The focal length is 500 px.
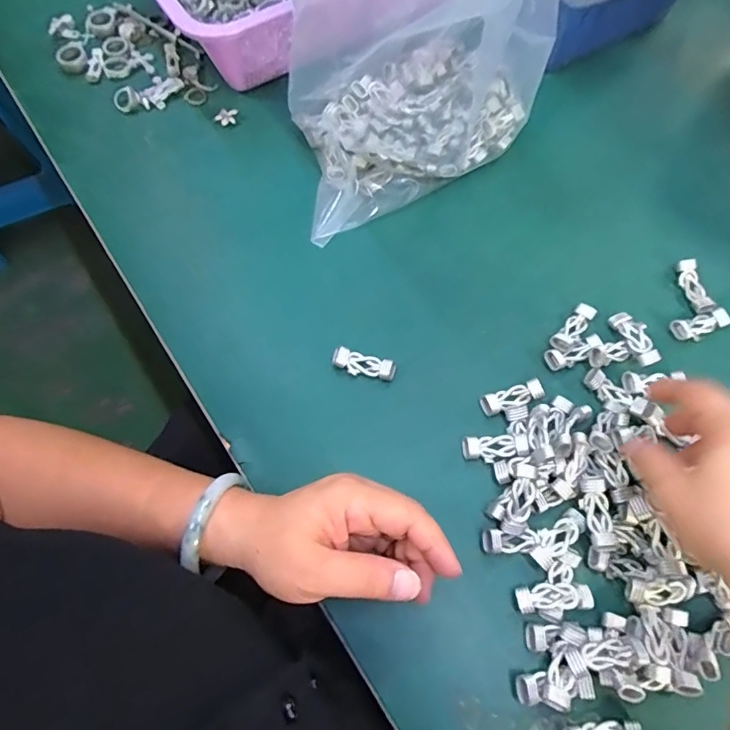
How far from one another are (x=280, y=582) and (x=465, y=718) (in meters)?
0.141

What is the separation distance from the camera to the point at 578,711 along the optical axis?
0.950 ft

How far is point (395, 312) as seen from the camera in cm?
39.1

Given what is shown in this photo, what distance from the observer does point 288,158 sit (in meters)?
0.432

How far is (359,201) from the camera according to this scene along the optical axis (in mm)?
408

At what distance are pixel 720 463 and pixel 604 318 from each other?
0.559ft

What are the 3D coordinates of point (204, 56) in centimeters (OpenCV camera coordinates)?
(-15.3, -29.3, 47.3)

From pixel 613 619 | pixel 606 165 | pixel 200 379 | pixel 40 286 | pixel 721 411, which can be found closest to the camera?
pixel 721 411

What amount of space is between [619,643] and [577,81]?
1.540 feet

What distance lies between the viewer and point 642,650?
0.933ft

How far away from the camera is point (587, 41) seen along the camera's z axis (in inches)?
18.48

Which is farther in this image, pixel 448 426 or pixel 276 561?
pixel 448 426

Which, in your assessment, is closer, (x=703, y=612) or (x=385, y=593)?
(x=385, y=593)

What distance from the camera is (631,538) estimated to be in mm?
312

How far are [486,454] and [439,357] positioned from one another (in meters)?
0.081

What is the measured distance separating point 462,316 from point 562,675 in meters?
0.243

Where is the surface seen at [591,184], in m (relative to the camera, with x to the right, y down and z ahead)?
(0.198, -0.157, 0.434)

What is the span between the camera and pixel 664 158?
0.453 m

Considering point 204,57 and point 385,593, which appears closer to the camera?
point 385,593

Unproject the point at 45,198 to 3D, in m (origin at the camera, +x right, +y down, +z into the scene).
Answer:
(-0.693, -0.360, 1.079)

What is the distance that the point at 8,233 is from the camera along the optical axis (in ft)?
3.937

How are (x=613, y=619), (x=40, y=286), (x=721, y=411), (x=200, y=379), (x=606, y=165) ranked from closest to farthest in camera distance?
(x=721, y=411)
(x=613, y=619)
(x=200, y=379)
(x=606, y=165)
(x=40, y=286)

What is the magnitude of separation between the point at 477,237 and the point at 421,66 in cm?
16.3
